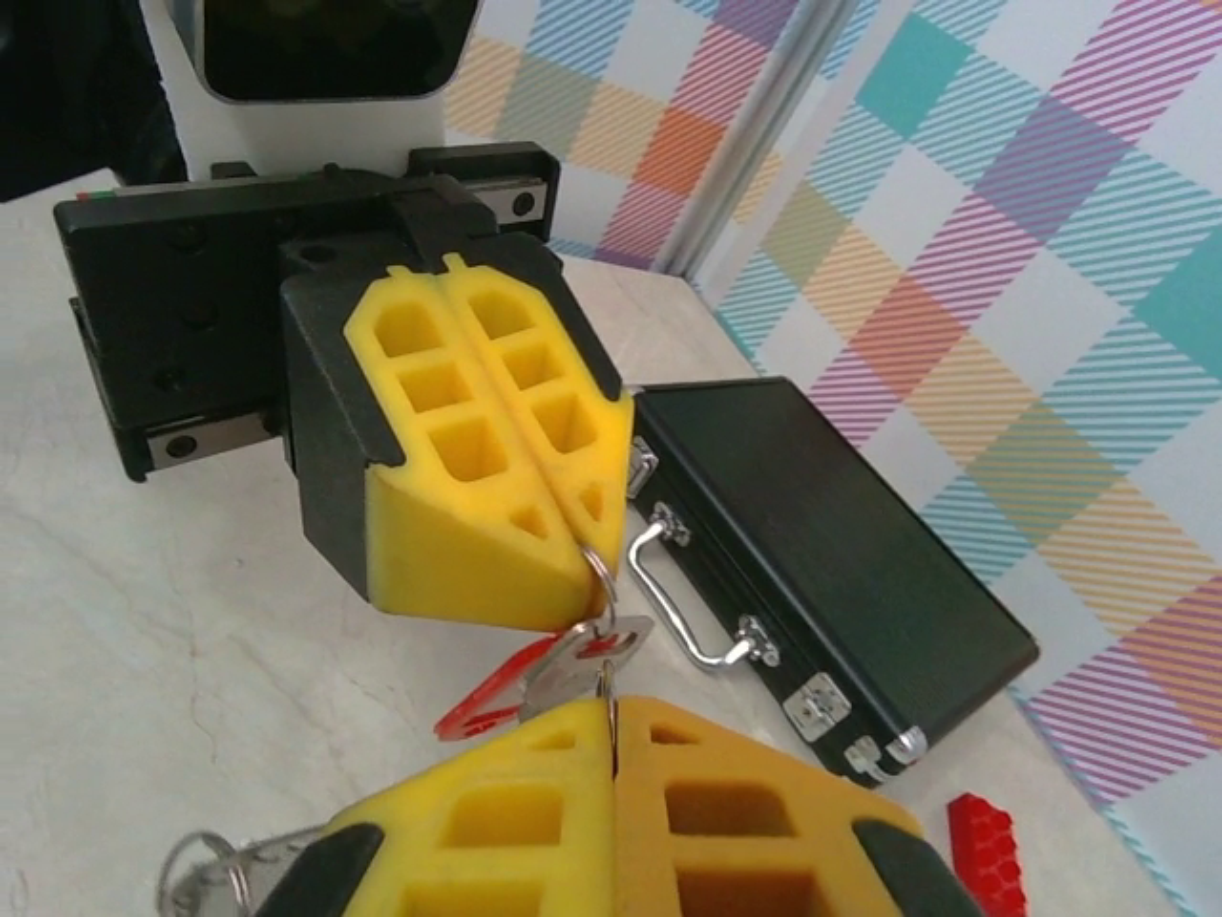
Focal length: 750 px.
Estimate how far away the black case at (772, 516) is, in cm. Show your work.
True size ~ 28.7 cm
Edges: (663, 386), (951, 728)
Size in the image = sqrt((951 - 663)**2 + (728 - 386)**2) = 447 px
Depth = focal length * true size / size in the image = 750 * 28.7 / 447 = 48.2 cm
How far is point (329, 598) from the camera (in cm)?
38.2
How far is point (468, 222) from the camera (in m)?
0.142
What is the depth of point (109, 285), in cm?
11.9
